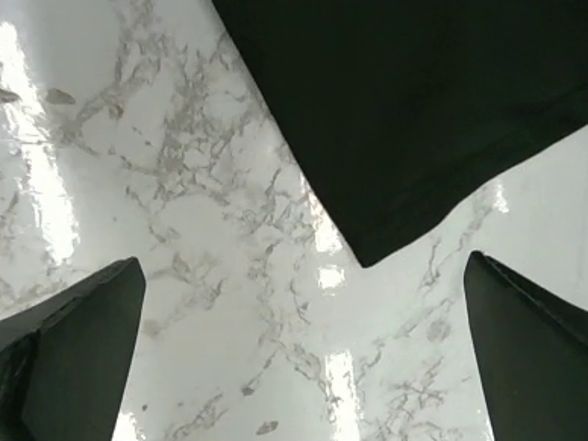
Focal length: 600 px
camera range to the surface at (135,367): 25 cm
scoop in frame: no
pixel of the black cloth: (420,15)
